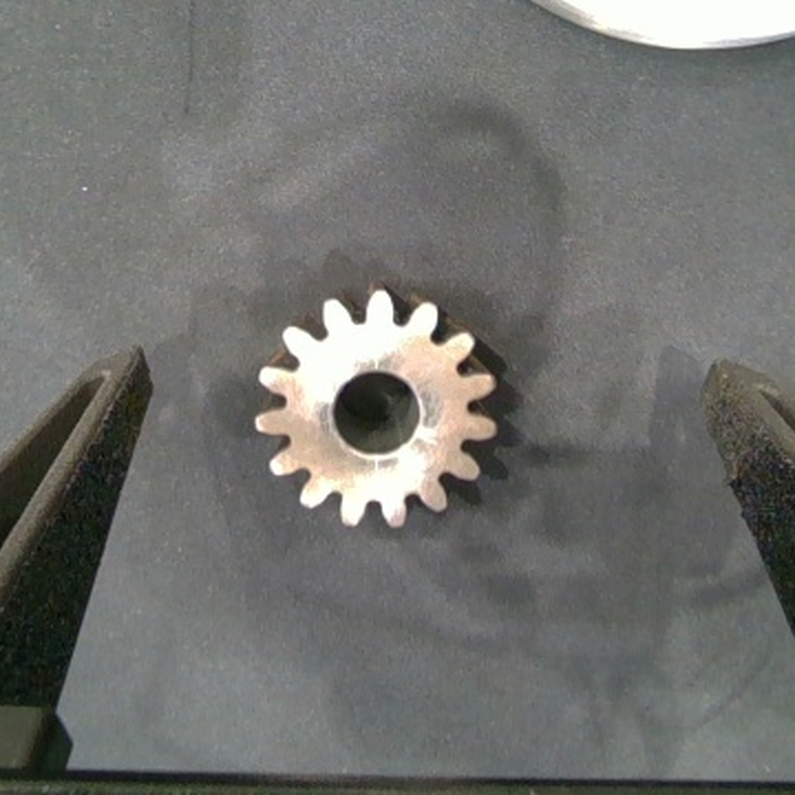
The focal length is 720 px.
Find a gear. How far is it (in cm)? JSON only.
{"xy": [350, 440], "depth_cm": 12.5}
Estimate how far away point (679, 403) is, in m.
0.15
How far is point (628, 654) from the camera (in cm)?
16.7
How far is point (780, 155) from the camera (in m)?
0.14
